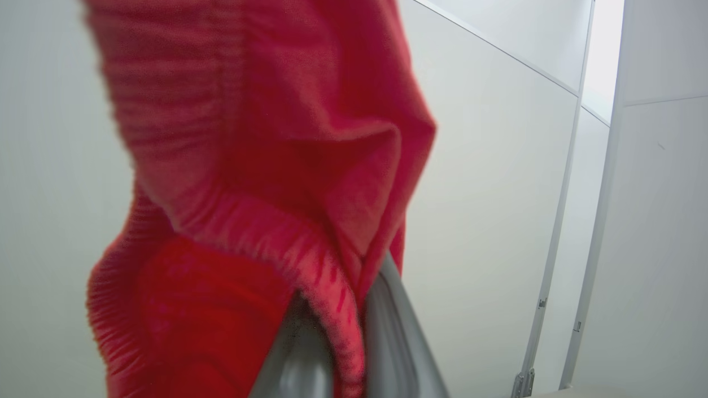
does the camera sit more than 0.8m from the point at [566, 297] Yes
